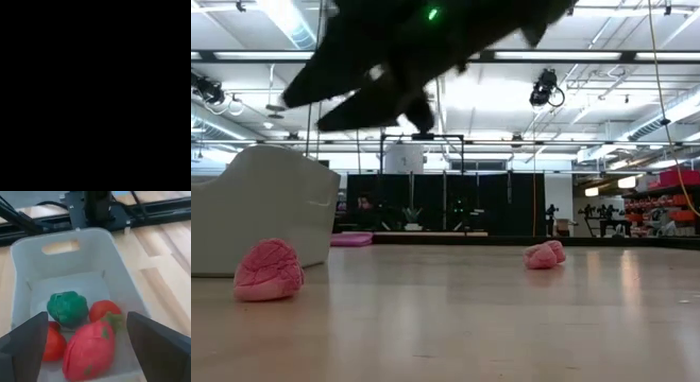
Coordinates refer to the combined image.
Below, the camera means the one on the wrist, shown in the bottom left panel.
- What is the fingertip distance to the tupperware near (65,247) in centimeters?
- 27.7 centimetres
